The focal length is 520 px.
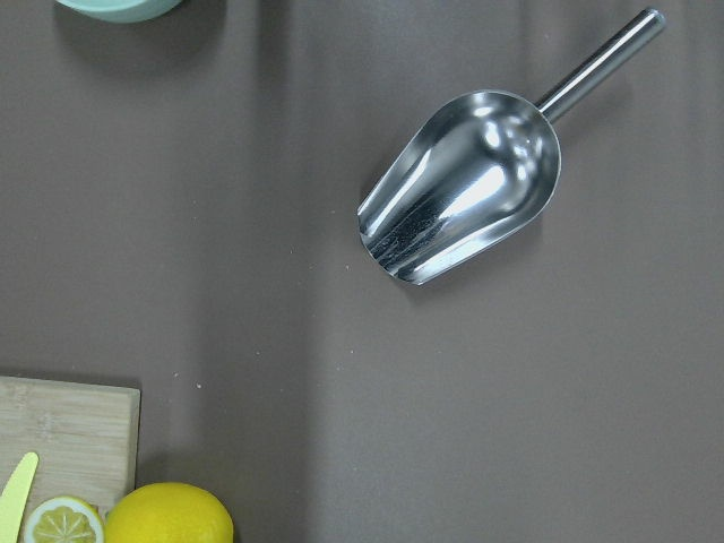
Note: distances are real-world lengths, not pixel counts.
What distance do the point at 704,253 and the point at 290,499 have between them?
0.351 metres

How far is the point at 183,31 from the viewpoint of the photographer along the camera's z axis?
39.6 cm

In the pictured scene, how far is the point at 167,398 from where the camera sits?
39.3 centimetres

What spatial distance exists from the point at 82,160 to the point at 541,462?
410 millimetres

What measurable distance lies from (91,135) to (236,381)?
0.715ft

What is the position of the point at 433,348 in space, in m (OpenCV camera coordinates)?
(0.052, 0.058, 0.384)

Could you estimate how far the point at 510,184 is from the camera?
0.357 metres

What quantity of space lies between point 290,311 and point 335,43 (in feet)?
0.667

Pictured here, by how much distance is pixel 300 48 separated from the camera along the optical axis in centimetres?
39.2

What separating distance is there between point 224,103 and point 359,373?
226mm

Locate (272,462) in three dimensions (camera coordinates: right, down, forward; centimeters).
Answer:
(-6.8, 14.3, 38.9)

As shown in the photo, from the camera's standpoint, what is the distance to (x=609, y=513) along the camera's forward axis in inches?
14.89

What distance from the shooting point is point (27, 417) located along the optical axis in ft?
1.252

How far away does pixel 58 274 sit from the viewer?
39.8 cm

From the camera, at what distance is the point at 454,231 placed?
36.2cm

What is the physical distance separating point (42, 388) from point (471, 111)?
0.365 meters

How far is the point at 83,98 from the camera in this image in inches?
15.70

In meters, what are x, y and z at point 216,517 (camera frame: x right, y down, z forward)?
(-0.100, 0.169, 0.355)
